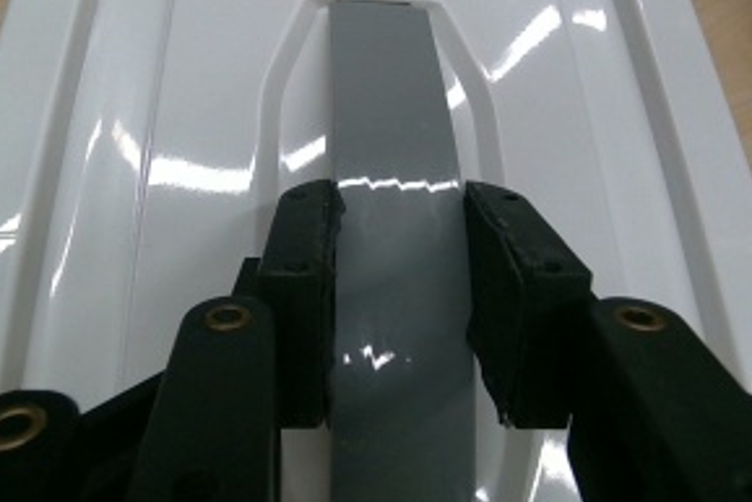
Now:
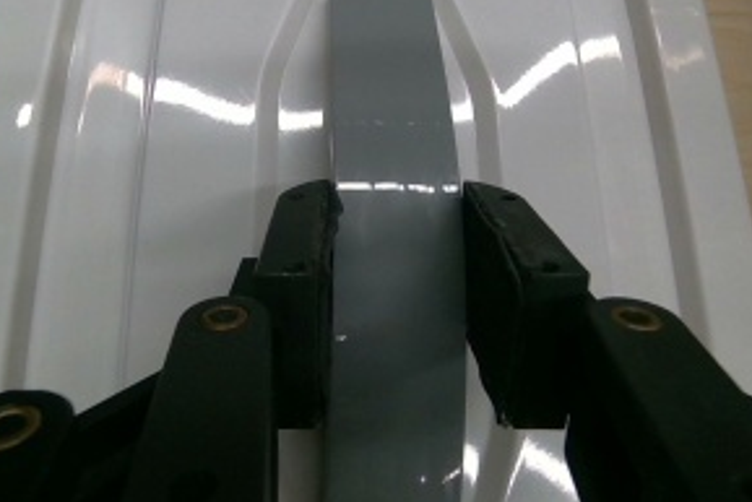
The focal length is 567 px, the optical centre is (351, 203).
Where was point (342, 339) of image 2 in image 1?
moved
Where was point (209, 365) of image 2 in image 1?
on the gripper
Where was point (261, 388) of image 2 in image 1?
on the gripper
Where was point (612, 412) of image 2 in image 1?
on the gripper
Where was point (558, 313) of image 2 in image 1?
on the gripper
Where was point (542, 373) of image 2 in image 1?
on the gripper
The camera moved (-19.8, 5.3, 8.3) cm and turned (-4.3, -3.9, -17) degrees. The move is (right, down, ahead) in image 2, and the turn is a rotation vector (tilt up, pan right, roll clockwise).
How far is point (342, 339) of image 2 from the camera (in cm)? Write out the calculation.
Same point in image 1: it moved, so can't triangulate
Estimated depth ≈ 9.1 cm
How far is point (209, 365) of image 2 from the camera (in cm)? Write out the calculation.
Same point in image 1: it moves with the camera, so can't triangulate
Estimated depth ≈ 6.3 cm
